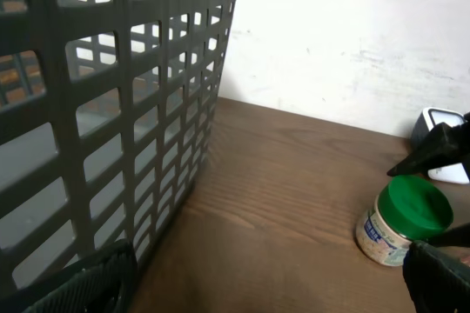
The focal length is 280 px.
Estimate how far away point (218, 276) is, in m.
0.268
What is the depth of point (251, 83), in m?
0.608
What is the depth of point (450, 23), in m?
0.486
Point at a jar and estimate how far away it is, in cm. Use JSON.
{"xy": [410, 216], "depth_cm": 26.3}
